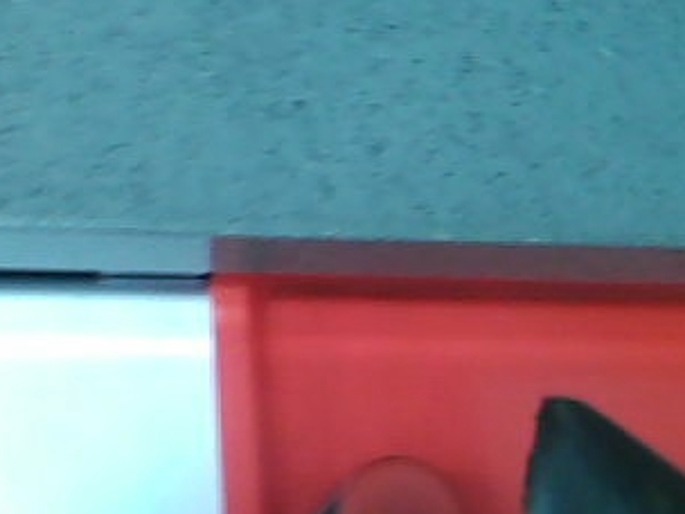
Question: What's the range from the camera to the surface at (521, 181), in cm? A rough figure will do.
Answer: 36

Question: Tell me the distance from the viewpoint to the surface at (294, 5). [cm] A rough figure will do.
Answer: 36

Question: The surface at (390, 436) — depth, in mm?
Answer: 419

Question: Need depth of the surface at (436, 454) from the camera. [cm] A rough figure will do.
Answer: 42

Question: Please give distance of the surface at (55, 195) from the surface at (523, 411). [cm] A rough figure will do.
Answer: 20

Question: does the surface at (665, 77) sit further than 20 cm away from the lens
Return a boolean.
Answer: true

